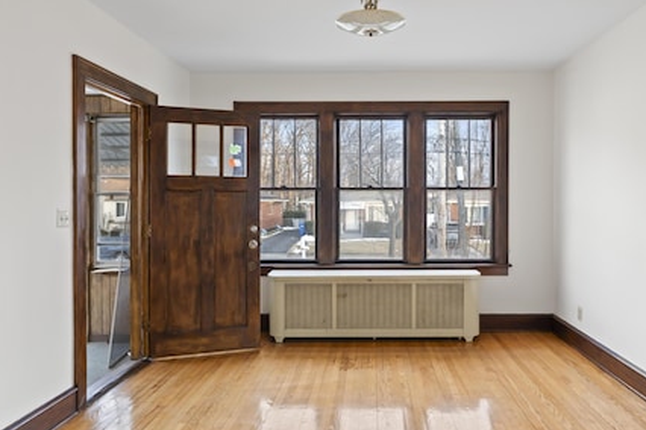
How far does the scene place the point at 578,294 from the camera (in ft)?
16.2

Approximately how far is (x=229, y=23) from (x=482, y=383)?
318 cm

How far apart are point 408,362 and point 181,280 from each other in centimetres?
200

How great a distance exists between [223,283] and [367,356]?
4.52 feet

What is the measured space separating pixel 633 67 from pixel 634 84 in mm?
122

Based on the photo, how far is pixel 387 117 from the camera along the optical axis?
5841 millimetres

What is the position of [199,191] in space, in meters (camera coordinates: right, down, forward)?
(-1.03, -0.19, 4.96)

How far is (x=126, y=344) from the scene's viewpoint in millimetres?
5448

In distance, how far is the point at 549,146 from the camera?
221 inches

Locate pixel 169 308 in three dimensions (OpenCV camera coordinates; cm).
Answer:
(-127, 78, 489)

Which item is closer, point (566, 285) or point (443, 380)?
point (443, 380)

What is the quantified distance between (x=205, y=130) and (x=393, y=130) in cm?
189

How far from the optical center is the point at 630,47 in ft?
12.8

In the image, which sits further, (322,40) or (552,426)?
(322,40)

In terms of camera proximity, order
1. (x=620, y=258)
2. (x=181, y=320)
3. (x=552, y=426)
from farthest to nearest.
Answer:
(x=181, y=320), (x=620, y=258), (x=552, y=426)

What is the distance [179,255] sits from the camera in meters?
4.90

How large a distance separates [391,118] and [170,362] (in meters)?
3.11

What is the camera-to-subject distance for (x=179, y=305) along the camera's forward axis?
4.90 metres

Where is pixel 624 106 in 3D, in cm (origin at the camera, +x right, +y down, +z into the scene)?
(217, -78, 402)

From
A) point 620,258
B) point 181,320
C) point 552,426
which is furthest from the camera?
point 181,320

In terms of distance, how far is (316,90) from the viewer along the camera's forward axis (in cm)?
578

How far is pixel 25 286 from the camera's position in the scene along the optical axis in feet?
10.6
